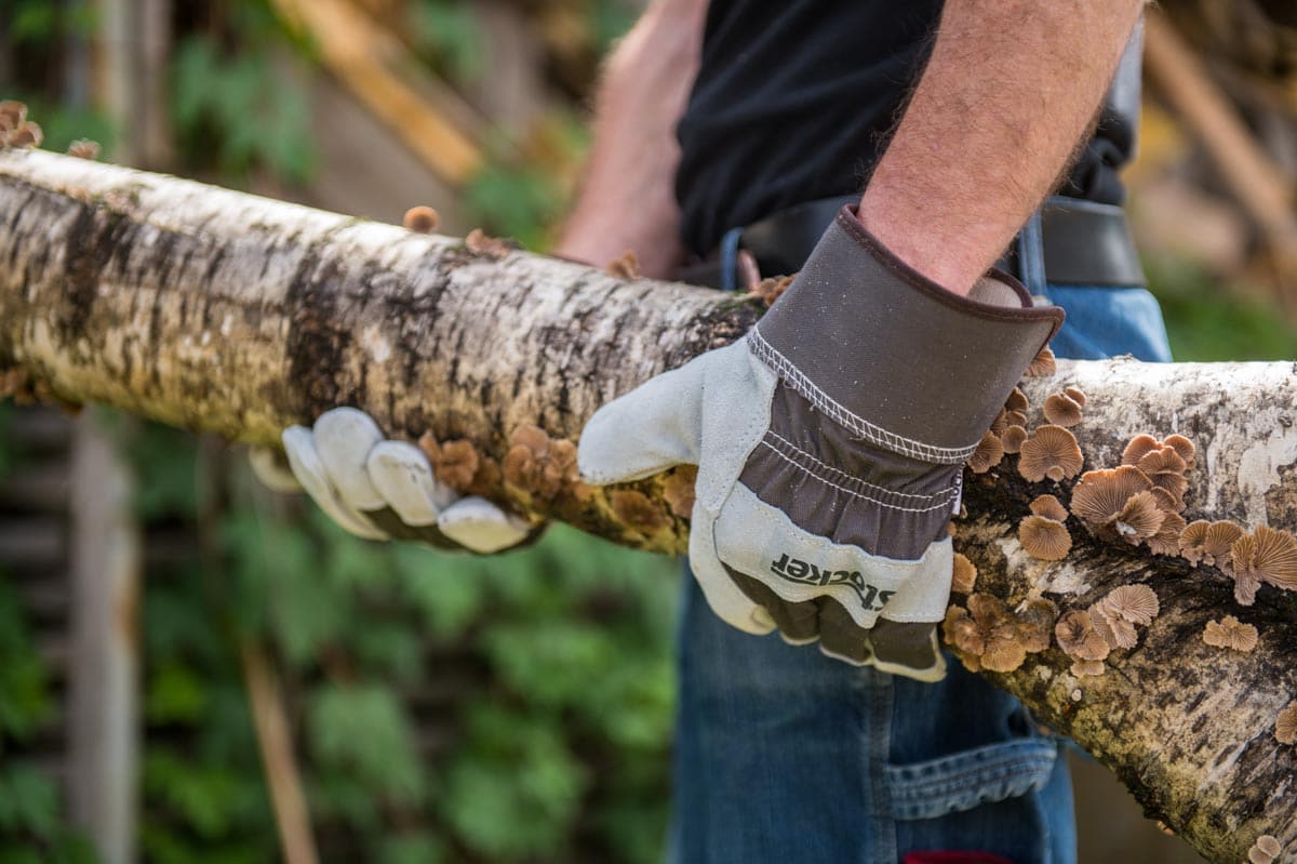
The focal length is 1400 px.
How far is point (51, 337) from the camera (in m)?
0.977
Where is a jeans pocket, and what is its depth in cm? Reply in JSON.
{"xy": [971, 778], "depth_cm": 81.7}
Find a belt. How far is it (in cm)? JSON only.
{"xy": [1045, 241], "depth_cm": 83.0}
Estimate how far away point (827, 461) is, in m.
0.715
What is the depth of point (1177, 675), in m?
0.713
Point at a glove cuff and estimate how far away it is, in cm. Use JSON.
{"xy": [900, 345], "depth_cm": 70.3}
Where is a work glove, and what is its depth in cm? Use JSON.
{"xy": [834, 449], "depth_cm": 71.2}
